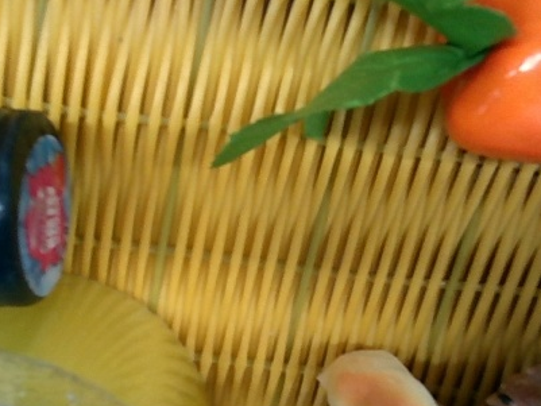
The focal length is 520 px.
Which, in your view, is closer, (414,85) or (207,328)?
(414,85)

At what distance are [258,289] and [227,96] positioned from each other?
58 mm

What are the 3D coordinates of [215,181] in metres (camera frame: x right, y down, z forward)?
(-0.016, -0.006, 0.149)

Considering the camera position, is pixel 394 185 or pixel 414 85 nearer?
pixel 414 85

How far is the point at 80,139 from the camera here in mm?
144

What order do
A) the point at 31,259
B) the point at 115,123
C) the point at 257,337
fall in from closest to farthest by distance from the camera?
the point at 31,259, the point at 115,123, the point at 257,337

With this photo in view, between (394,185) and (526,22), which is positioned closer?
(526,22)

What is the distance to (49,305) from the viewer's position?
0.131m

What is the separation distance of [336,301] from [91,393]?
3.07 inches

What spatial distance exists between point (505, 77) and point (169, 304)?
0.105 meters

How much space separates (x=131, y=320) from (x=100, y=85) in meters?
0.066

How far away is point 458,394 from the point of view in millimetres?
170

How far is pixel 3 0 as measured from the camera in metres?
0.134

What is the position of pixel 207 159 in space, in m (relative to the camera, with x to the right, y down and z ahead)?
(-0.018, -0.012, 0.145)

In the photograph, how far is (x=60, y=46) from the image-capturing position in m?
0.136

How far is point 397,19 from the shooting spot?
0.141m

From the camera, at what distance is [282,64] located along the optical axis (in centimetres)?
14.2

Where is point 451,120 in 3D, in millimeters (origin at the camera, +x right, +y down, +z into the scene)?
(41, -19, 127)

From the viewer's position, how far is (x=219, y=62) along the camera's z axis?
0.465ft

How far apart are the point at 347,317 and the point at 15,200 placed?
0.333 ft

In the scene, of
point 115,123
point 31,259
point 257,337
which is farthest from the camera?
point 257,337

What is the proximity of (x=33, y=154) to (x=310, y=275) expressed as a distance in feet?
0.281

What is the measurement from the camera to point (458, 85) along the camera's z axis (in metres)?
0.125
